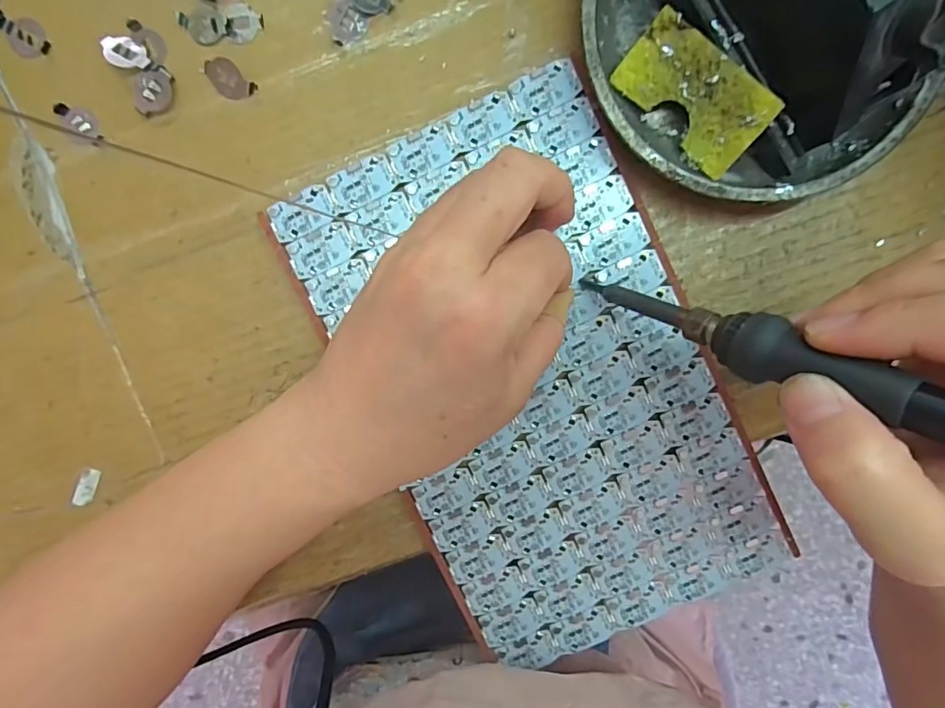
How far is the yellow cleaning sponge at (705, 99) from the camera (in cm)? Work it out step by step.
Edge pixels: (636, 41), (751, 143)
Actual size ≈ 6.2 cm
Size in the image = sqrt((751 - 636)^2 + (143 - 41)^2) = 154 px
Focal length ≈ 520 px
Distance from the camera = focal length * actual size / size in the image = 520 * 6.2 / 154 = 20.9 cm
